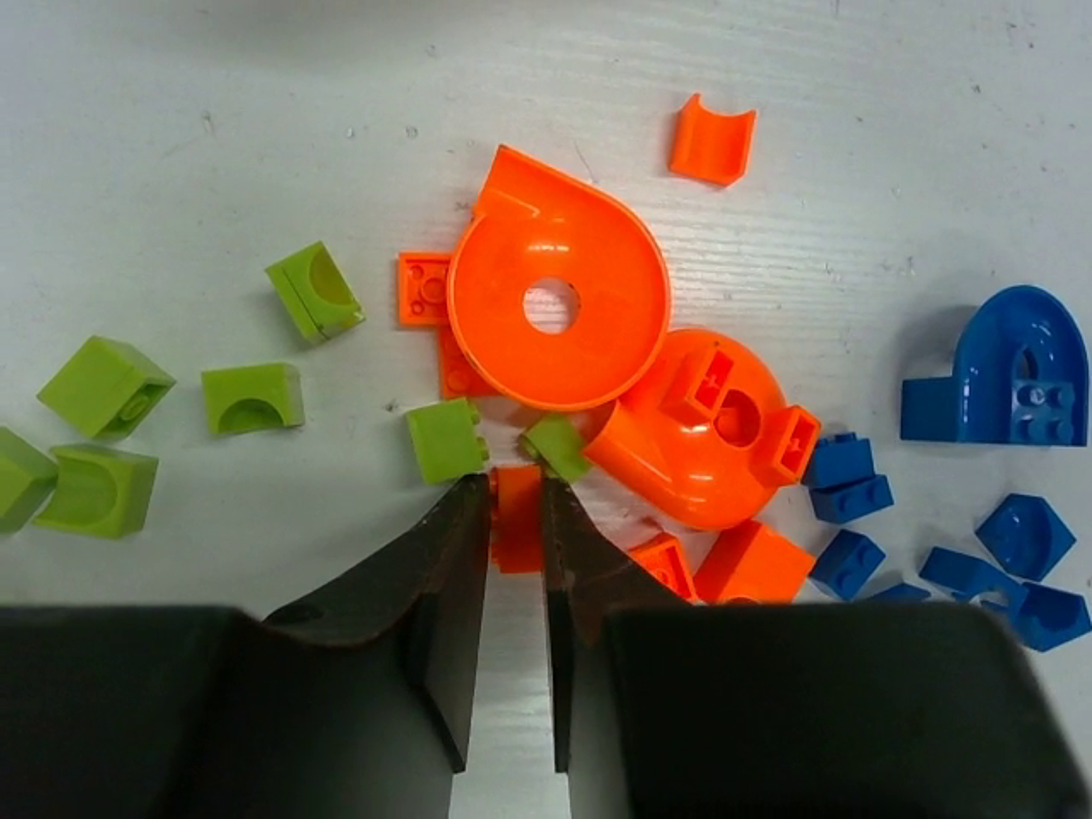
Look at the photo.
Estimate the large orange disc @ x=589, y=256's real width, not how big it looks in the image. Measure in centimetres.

Roughly 4.7 centimetres.

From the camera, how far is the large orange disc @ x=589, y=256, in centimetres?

Roughly 14.6 centimetres.

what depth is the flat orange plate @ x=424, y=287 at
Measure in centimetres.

Roughly 14.8 centimetres.

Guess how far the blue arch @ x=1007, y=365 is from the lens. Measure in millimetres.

Roughly 159 millimetres.

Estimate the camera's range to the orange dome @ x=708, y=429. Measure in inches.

Roughly 5.7 inches.

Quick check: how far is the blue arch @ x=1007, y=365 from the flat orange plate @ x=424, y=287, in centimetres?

Roughly 14.0 centimetres.

